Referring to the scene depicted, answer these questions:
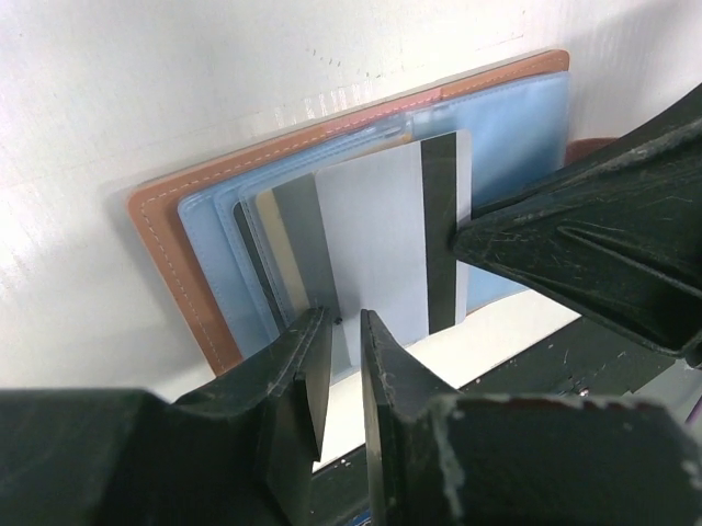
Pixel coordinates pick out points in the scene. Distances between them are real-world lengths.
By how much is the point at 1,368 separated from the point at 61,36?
0.294 feet

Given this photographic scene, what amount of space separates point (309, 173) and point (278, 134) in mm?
14

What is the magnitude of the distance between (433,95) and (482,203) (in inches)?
1.79

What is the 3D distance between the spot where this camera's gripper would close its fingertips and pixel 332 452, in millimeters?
96

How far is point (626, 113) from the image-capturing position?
191 millimetres

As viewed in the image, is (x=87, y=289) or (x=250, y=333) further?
(x=250, y=333)

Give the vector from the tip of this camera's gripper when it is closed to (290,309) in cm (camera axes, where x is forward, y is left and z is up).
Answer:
(0.0, 1.8, 0.1)

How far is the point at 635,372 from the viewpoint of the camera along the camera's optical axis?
0.345m

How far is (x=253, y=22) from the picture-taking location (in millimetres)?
107

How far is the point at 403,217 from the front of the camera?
0.150 metres

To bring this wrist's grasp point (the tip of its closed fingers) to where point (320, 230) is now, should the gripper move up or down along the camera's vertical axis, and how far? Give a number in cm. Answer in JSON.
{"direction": "up", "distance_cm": 2.8}

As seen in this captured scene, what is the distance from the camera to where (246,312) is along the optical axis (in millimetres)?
141

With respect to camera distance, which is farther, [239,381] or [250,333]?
[250,333]

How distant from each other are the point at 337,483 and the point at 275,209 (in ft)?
0.536

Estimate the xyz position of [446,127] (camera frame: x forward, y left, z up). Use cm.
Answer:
(14.4, -3.1, 4.7)

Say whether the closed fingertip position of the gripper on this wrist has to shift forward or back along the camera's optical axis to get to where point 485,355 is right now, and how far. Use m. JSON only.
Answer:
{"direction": "forward", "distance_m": 0.084}

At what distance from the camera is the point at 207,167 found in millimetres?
116

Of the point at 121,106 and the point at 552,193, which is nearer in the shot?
the point at 121,106

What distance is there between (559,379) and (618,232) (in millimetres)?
186

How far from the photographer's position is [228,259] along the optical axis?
130 millimetres

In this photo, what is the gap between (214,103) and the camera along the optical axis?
0.368 feet

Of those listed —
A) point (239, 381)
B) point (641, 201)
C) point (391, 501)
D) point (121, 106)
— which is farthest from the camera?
point (641, 201)

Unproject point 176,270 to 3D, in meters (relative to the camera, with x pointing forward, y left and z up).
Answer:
(0.126, 0.053, -0.001)

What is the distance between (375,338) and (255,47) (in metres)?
0.081

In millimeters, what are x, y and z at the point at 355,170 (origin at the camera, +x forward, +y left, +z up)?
(133, 0, 30)

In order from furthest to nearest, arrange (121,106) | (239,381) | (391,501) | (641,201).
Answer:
(641,201)
(121,106)
(239,381)
(391,501)

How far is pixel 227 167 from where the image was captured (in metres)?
0.119
